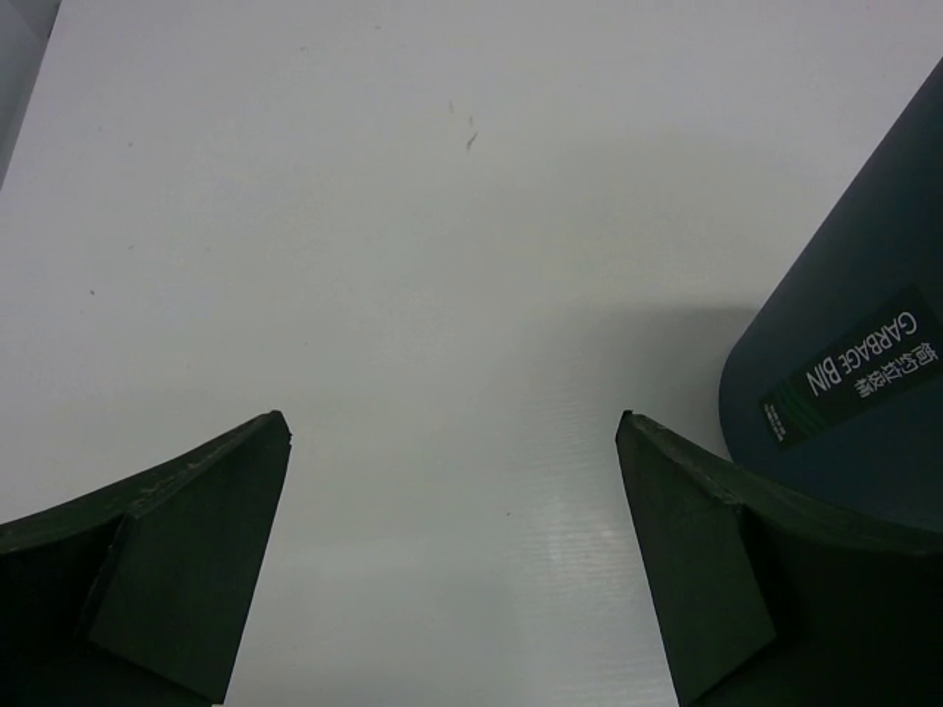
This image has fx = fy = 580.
> How much lateral travel brings the tool tip in line with the dark label (millimeters)? Reply in plain English.
From here, 138 millimetres to the right.
> Tell me whether the jaws would still fall short of the dark label once pushed 78 millimetres along their axis. (yes/no)
No.
